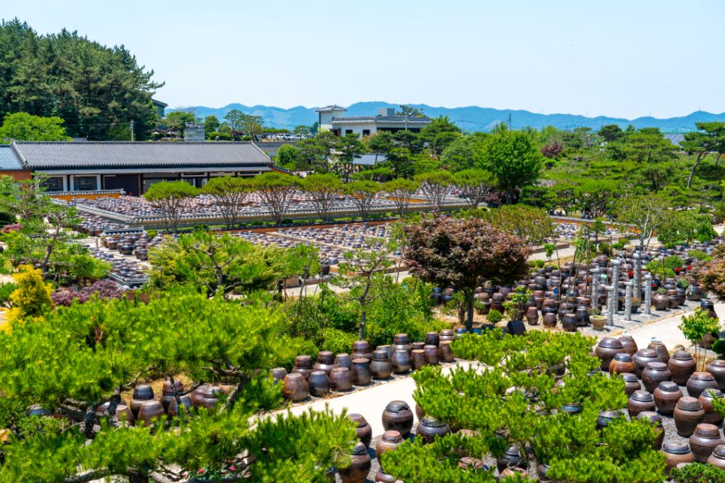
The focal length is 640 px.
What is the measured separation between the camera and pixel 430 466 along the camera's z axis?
7574mm

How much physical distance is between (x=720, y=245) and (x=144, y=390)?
57.3ft

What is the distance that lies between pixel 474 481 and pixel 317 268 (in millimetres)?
11945

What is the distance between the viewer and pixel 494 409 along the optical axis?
27.9 feet

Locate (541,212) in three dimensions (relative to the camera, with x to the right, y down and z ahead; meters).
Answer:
(8.62, -1.41, 30.73)

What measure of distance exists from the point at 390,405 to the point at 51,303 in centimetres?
989

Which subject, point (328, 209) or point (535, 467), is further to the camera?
point (328, 209)

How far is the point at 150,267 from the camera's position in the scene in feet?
81.5

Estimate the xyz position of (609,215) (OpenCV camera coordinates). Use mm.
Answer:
(19304, -1998, 50000)

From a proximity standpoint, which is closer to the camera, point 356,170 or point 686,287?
point 686,287

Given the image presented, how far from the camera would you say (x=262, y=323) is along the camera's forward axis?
7.50m

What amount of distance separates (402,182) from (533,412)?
121 feet

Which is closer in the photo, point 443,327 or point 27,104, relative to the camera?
point 443,327

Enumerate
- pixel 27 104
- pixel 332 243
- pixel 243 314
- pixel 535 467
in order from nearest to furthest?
pixel 243 314 → pixel 535 467 → pixel 332 243 → pixel 27 104

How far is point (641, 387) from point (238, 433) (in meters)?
10.0

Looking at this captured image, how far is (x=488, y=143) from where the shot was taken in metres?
54.0

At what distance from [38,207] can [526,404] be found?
68.3 ft

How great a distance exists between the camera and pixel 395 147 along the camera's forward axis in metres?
69.9

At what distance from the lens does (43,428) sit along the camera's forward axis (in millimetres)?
9180

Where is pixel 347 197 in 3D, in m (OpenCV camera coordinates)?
(-1.33, -3.77, 55.31)

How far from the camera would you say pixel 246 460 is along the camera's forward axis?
9711mm

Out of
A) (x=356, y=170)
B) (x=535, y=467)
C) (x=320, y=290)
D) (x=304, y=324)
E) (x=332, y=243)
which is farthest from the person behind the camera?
(x=356, y=170)

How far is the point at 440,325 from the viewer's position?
18.4 meters
